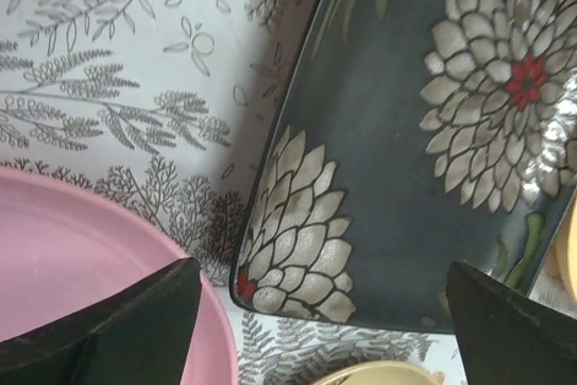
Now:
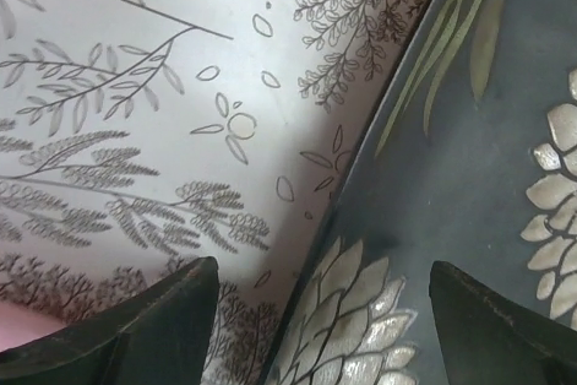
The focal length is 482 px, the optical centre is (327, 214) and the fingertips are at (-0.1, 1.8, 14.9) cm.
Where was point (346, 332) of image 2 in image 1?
[296, 207]
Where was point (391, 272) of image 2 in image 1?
[327, 157]
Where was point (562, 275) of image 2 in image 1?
[452, 157]
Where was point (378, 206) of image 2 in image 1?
[314, 105]
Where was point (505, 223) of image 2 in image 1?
[407, 117]
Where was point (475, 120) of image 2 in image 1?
[380, 35]
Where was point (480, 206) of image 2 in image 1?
[388, 103]
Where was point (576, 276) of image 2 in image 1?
[461, 157]
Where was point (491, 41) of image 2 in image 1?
out of view
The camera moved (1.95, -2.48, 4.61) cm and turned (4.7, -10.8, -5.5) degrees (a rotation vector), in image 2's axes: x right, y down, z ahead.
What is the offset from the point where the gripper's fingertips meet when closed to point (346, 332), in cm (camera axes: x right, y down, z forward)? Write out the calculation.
Same point in image 1: (296, 207)
Lens distortion: small
Without the rotation = (296, 207) rotated by (-4.7, 10.8, 5.5) degrees = (386, 248)
Shift in y = 248 - 332 = -84 px
Pixels from centre = 248 - 214 = 34 px
Depth = (focal length × move down - pixels from centre × move ahead) / shift = (482 × (-2.48) - 34 × 4.61) / (-84) = (-1195.36 - 156.74) / (-84) = -1352.1 / (-84) = 16.1 cm
Right of the camera = (x - centre x) × depth / focal length = (346 - 327) × 16.1 / 482 = 0.6 cm
Down from the camera = (y - centre y) × depth / focal length = (332 - 214) × 16.1 / 482 = 3.9 cm
Offset = (right, down, depth) - fingertips = (0.6, 3.9, 16.1) - (-0.1, 1.8, 14.9) = (0.7, 2.1, 1.2) cm
Would the fingertips close on that exact spot? no
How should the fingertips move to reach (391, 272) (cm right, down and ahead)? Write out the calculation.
Same point in image 1: (327, 157)
Lens distortion: small
Without the rotation = (327, 157) rotated by (-4.7, 10.8, 5.5) degrees = (422, 201)
Shift in y = 201 - 272 = -71 px
Pixels from centre = 201 - 214 = -13 px
Depth = (focal length × move down - pixels from centre × move ahead) / shift = (482 × (-2.48) - (-13) × 4.61) / (-71) = (-1195.36 - (-59.93)) / (-71) = -1135.43 / (-71) = 16.0 cm
Right of the camera = (x - centre x) × depth / focal length = (391 - 327) × 16.0 / 482 = 2.1 cm
Down from the camera = (y - centre y) × depth / focal length = (272 - 214) × 16.0 / 482 = 1.9 cm
Offset = (right, down, depth) - fingertips = (2.1, 1.9, 16.0) - (-0.1, 1.8, 14.9) = (2.2, 0.1, 1.1) cm
Would the fingertips close on that exact spot? maybe
